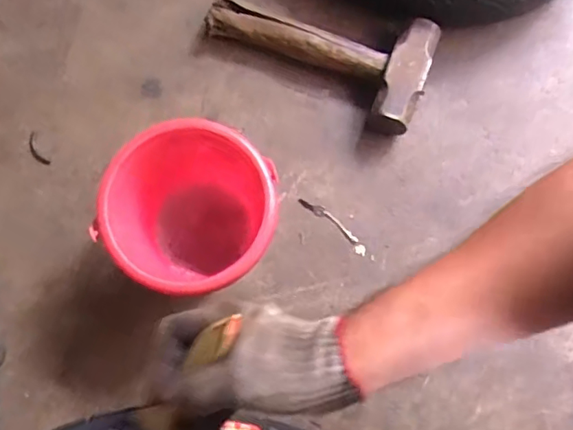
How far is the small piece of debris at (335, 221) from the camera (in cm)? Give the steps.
Edges: (301, 198), (365, 255)
Physical span ~ 9.2 cm
Span in the image = sqrt((365 - 301)**2 + (255 - 198)**2) = 86 px
Focal length ~ 550 px
Distance from the camera = focal length * physical span / span in the image = 550 * 9.2 / 86 = 58.8 cm
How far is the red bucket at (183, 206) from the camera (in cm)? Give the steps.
Edges: (96, 206), (278, 206)
Physical span ~ 17.5 cm
Span in the image = 278 - 96 = 182 px
Distance from the camera = focal length * physical span / span in the image = 550 * 17.5 / 182 = 52.9 cm
